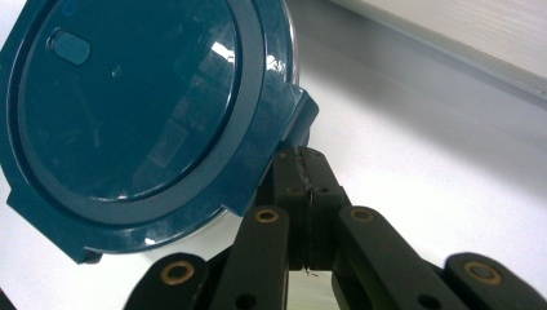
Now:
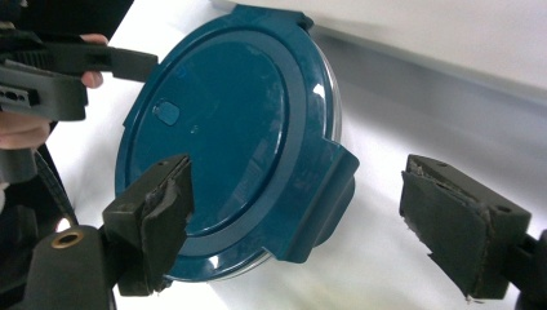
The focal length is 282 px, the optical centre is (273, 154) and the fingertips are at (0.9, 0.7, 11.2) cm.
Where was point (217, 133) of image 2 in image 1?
[150, 75]
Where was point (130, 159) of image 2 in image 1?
[18, 112]
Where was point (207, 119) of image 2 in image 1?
[133, 57]
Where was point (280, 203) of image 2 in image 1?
[238, 154]
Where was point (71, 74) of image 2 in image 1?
out of view
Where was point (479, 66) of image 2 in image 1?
[414, 18]
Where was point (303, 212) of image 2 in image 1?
[267, 162]
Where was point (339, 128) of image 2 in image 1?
[297, 72]
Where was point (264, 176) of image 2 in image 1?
[216, 127]
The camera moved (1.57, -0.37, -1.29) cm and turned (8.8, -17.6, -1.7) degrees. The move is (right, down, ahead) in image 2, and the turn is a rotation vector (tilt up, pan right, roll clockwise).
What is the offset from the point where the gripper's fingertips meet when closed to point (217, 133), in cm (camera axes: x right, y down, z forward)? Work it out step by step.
In image 1: (150, 75)
Lens distortion: small
Without the rotation = (150, 75) rotated by (-8.8, 17.6, 1.7) degrees = (247, 123)
Shift in x = 247 - 217 = 30 px
Pixels from centre = 247 - 273 = -26 px
Depth = (focal length * move right - pixels from centre * move ahead) / shift = (282 * 1.57 - (-26) * (-1.29)) / 30 = (442.74 - 33.54) / 30 = 409.2 / 30 = 13.6 cm
Right of the camera = (x - centre x) * depth / focal length = (217 - 273) * 13.6 / 282 = -2.7 cm
Down from the camera = (y - centre y) * depth / focal length = (133 - 154) * 13.6 / 282 = -1.0 cm
From the fingertips = (right, down, depth) - fingertips = (-2.7, -1.0, 13.6) - (0.9, 0.7, 11.2) = (-3.6, -1.7, 2.4) cm
Between the fingers? no
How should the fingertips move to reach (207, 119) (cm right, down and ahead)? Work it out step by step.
In image 1: (133, 57)
Lens distortion: small
Without the rotation = (133, 57) rotated by (-8.8, 17.6, 1.7) degrees = (234, 108)
Shift in x = 234 - 207 = 27 px
Pixels from centre = 234 - 273 = -39 px
Depth = (focal length * move right - pixels from centre * move ahead) / shift = (282 * 1.57 - (-39) * (-1.29)) / 27 = (442.74 - 50.31) / 27 = 392.43 / 27 = 14.5 cm
Right of the camera = (x - centre x) * depth / focal length = (207 - 273) * 14.5 / 282 = -3.4 cm
Down from the camera = (y - centre y) * depth / focal length = (119 - 154) * 14.5 / 282 = -1.8 cm
From the fingertips = (right, down, depth) - fingertips = (-3.4, -1.8, 14.5) - (0.9, 0.7, 11.2) = (-4.3, -2.5, 3.3) cm
Between the fingers? no
